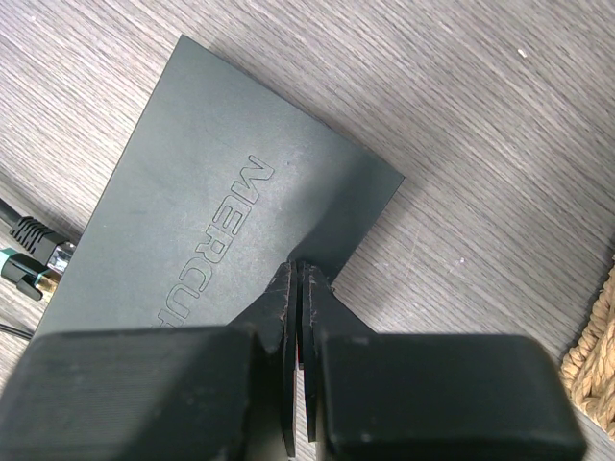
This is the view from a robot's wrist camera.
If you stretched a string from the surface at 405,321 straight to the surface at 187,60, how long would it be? 14.6 cm
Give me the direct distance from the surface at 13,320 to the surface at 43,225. 6.1 cm
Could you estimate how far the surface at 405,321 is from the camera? 18.0 cm
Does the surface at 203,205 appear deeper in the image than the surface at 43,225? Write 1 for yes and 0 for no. 0
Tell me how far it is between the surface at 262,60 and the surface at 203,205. 6.9 cm
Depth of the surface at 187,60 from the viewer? 13.8 cm
